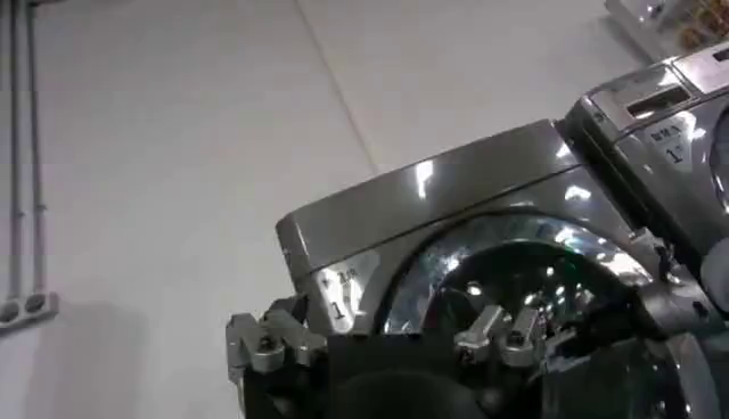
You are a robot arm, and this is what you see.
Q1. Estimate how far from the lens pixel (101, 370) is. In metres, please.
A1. Estimated at 1.31 meters.

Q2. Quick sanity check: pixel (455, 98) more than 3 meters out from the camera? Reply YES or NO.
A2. NO

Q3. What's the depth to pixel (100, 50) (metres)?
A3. Looks like 2.05 meters.

